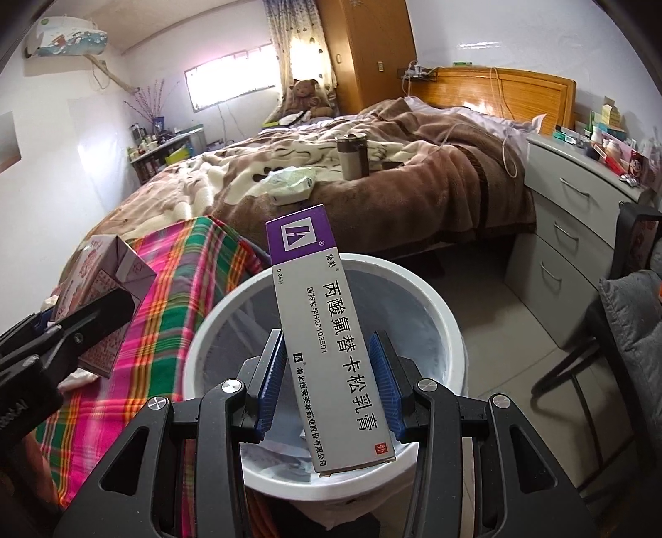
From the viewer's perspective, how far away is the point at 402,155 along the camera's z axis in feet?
2.392

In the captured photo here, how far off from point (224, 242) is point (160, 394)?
34.9cm

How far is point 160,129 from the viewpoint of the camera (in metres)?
1.940

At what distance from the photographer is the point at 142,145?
179.0 cm

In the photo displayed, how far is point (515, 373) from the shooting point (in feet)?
1.864

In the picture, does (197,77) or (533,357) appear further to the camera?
(197,77)

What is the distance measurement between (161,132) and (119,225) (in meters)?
2.033

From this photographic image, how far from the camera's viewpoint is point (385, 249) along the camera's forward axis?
24.48 inches

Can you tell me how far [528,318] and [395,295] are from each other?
0.781 metres

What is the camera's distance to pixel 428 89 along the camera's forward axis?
1.366 m

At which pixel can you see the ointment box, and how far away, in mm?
(331, 347), 105 mm

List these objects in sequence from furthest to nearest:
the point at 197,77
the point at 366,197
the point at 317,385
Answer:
the point at 197,77 → the point at 366,197 → the point at 317,385

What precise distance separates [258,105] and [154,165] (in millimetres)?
1216

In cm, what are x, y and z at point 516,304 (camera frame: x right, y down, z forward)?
(67.9, 12.4, 74.9)

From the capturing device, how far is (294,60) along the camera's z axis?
1.862 m

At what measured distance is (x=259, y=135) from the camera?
147.8 centimetres

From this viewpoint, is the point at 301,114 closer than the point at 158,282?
No

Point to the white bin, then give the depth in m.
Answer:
[439, 306], 0.204 m

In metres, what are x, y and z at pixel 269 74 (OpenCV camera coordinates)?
(-0.606, -1.968, 1.985)
